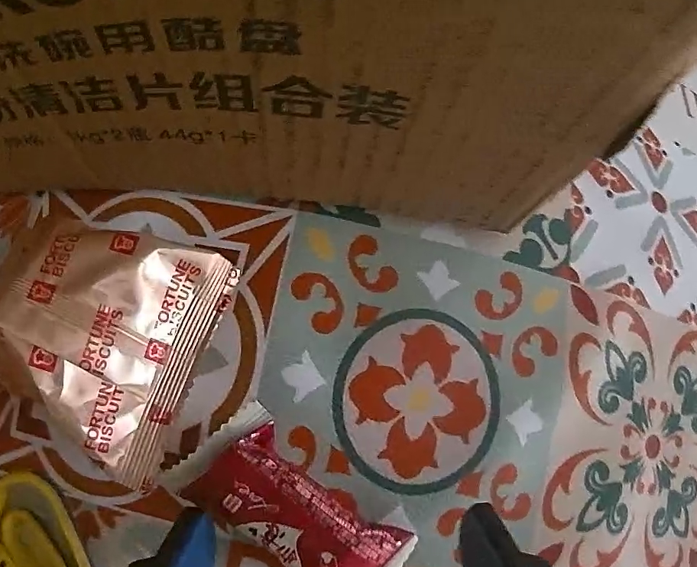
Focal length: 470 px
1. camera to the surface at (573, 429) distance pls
0.136m
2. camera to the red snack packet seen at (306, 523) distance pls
0.103m
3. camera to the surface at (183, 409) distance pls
0.126m
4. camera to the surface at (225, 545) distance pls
0.116m
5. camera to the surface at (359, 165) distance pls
0.117m
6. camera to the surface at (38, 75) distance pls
0.078m
